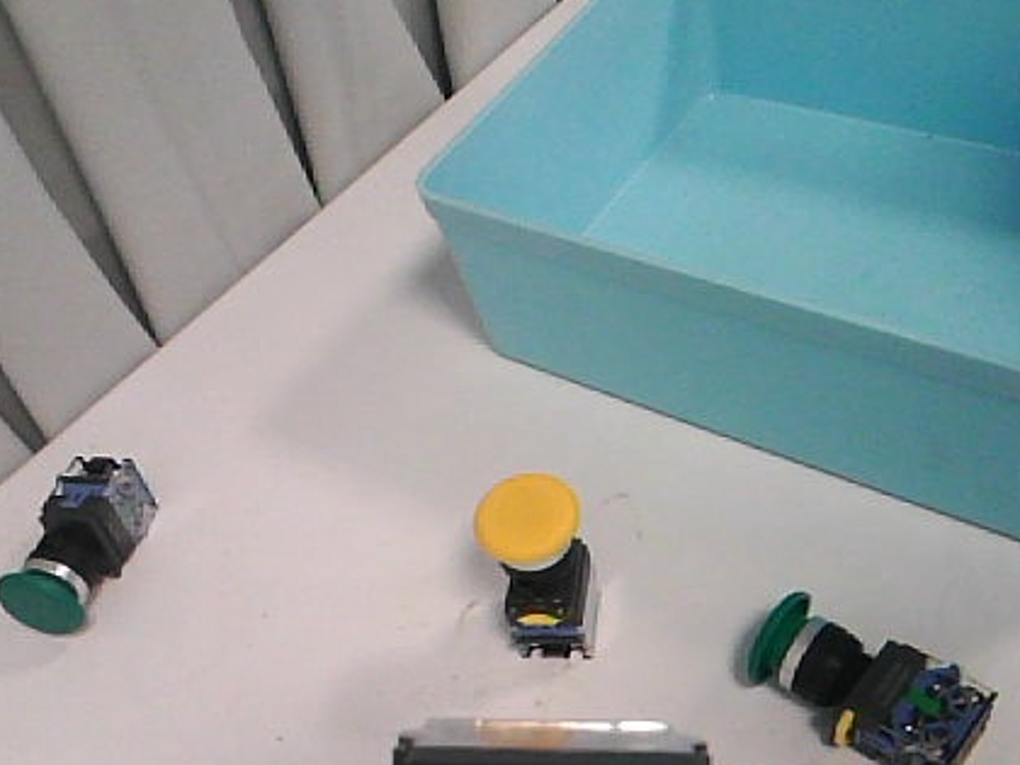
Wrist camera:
Tell me how wide the yellow button at (530, 516) is. I need it in centimeters. Tell me briefly.
Looks like 3.6 centimeters.
What's the 3D distance the turquoise box at (928, 239) to the green button at (32, 596)? I need it in centimeters. Tell me briefly.
~42.2 centimeters
Which is further off, the yellow button at (530, 516) or the turquoise box? Answer in a sentence.
My answer is the turquoise box.
